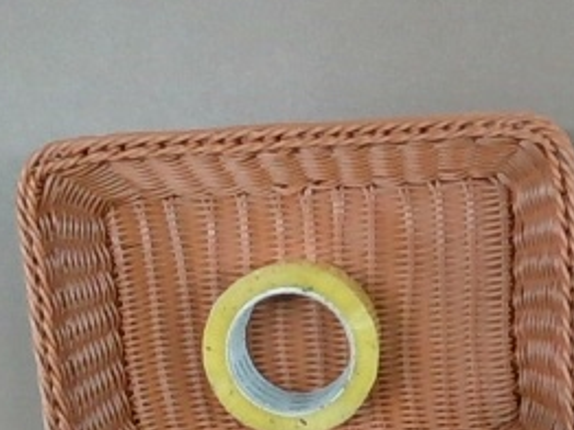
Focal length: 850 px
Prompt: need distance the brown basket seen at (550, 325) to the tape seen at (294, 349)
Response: About 177 mm.

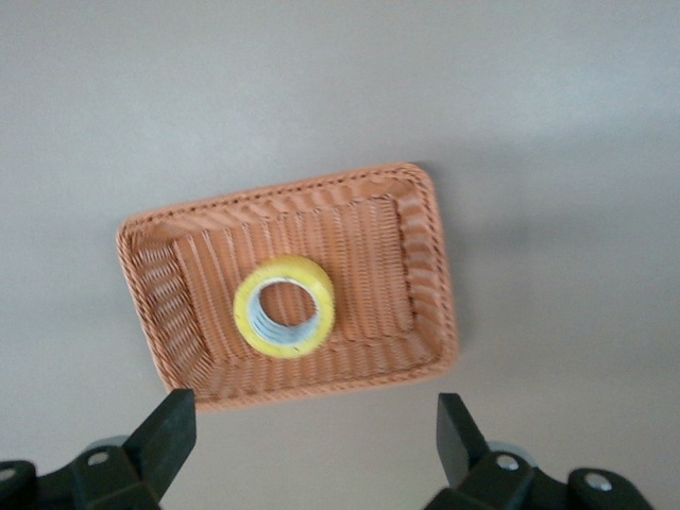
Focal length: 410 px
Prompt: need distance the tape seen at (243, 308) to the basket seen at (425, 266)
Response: About 209 mm.

